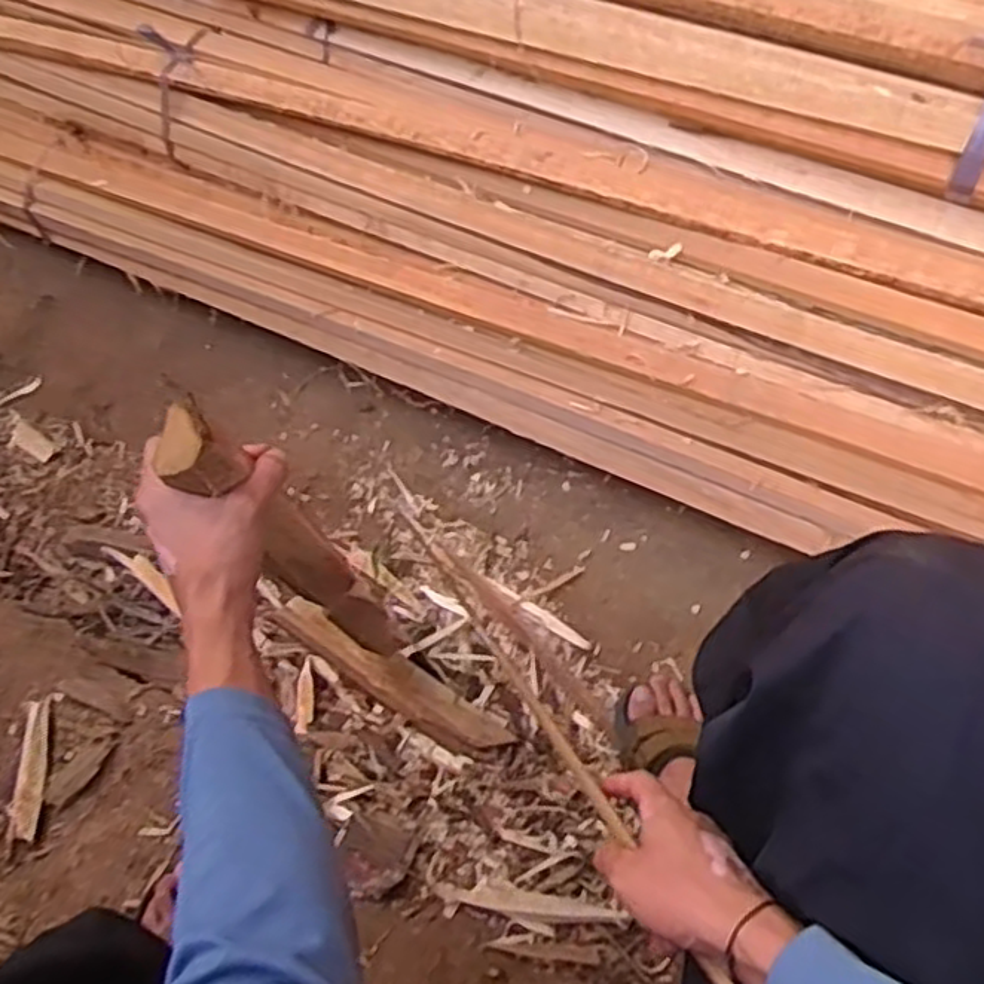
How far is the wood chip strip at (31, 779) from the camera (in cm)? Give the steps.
Opposite edges: (46, 696), (18, 841)
True size ≈ 14.0 cm
Size in the image = √((46 - 18)² + (841 - 696)²) = 148 px
Focal length ≈ 910 px
Depth = focal length · true size / size in the image = 910 · 14.0 / 148 = 86.1 cm
